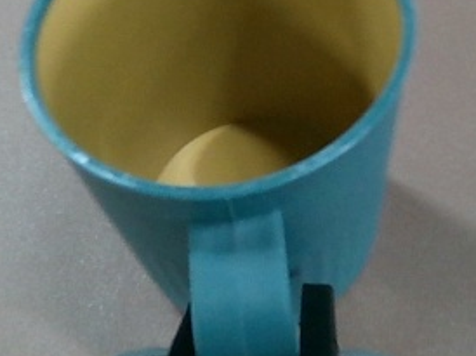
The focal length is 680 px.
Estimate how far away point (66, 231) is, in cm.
22.8
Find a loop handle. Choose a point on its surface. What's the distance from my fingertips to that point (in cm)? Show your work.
Where the fingertips would meet: pixel (262, 350), depth ≈ 16.4 cm
Loop handle: pixel (235, 308), depth ≈ 11.7 cm
Forward = object depth - fingertip depth = 11.7 - 16.4 = -4.7 cm
Right of the fingertips ≈ -0.2 cm
Down from the fingertips ≈ -2.5 cm
Straight-line distance = √(forward² + right² + down²) = √((-4.7)² + (-0.2)² + (-2.5)²) = 5.3 cm
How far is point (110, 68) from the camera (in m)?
0.171
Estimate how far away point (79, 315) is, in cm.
21.0
